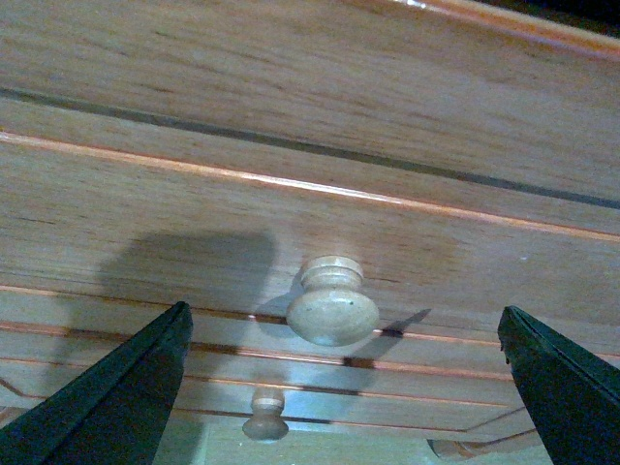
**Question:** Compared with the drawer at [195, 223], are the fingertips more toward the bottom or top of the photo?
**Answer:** bottom

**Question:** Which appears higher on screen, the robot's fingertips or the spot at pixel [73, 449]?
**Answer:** the robot's fingertips

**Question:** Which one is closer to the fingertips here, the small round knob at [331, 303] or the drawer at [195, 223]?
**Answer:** small round knob

